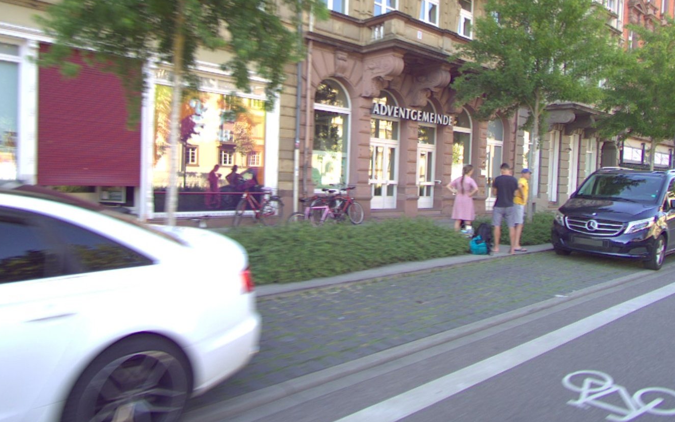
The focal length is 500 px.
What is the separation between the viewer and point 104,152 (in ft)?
33.4

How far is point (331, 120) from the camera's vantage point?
16531 millimetres

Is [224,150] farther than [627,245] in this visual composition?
Yes

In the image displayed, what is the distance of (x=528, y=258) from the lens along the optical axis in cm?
1003

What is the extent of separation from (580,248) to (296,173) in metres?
6.82

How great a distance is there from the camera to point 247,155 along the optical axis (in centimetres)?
1276

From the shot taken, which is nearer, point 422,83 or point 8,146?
point 8,146

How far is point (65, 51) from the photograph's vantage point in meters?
5.41

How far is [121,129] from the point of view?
34.0 feet

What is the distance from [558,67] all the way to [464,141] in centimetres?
761

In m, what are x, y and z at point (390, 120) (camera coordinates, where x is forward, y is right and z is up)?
(17.18, 1.78, 2.95)

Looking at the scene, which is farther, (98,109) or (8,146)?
(98,109)

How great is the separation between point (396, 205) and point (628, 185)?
6.68 meters

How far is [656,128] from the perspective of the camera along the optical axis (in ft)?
65.5

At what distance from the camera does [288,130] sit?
43.5 feet

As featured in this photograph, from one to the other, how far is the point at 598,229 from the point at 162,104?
9332mm

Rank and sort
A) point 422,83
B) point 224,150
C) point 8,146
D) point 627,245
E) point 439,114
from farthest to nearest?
point 439,114, point 422,83, point 224,150, point 627,245, point 8,146

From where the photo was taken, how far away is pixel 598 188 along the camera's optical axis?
1210 centimetres

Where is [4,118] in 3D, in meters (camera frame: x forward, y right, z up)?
(8.99, -6.24, 1.66)

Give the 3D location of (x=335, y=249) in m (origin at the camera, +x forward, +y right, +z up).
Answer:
(7.58, -0.04, -0.54)

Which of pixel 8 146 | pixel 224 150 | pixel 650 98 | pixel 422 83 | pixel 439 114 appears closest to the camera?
pixel 8 146

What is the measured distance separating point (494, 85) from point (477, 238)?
191 inches

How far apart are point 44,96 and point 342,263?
21.9 feet
